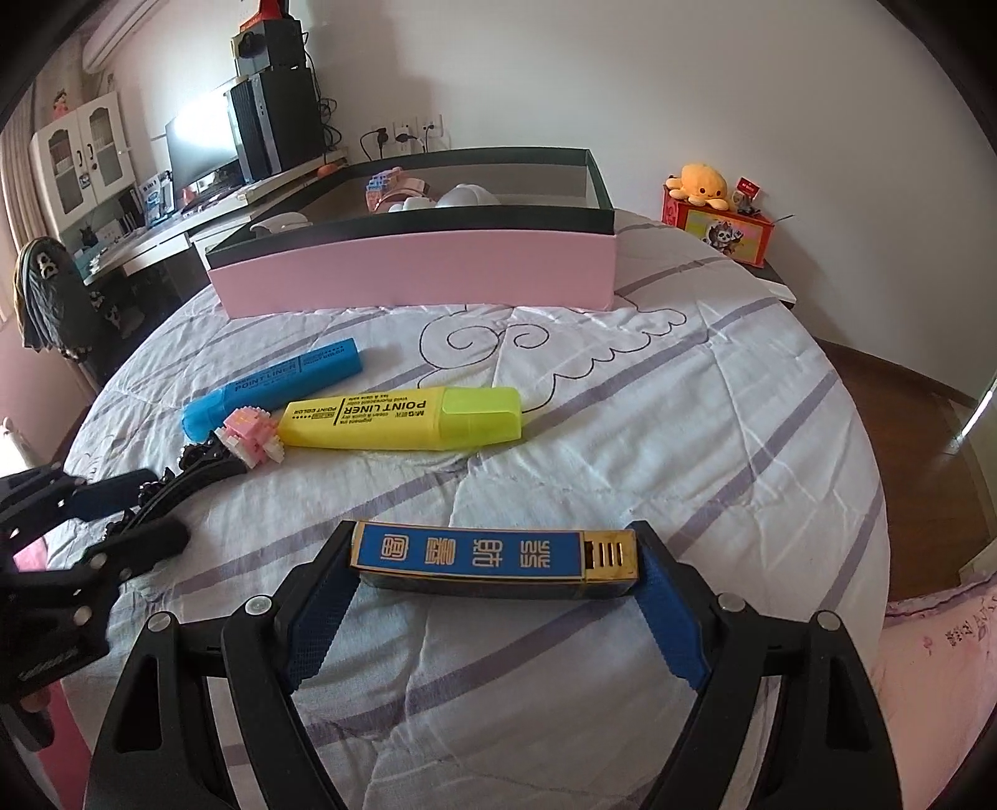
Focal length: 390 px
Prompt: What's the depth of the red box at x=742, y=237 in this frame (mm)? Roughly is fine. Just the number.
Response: 845

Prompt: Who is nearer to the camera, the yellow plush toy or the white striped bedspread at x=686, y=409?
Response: white striped bedspread

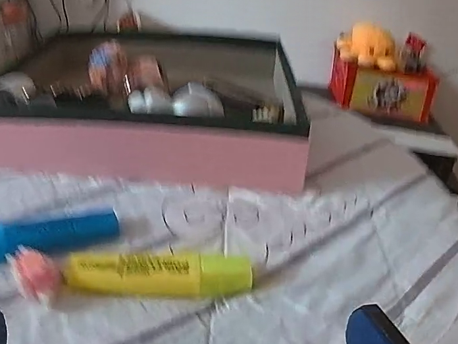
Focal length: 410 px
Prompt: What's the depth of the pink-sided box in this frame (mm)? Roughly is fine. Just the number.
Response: 288

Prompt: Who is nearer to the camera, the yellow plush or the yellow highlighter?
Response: yellow highlighter

